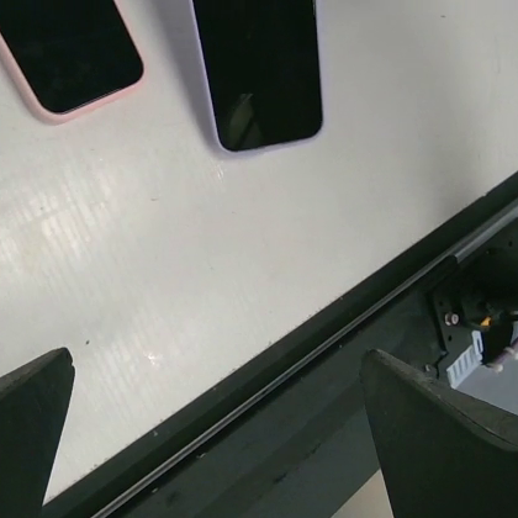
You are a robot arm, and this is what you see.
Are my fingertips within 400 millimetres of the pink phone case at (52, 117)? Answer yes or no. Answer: yes
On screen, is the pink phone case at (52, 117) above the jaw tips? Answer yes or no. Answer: yes
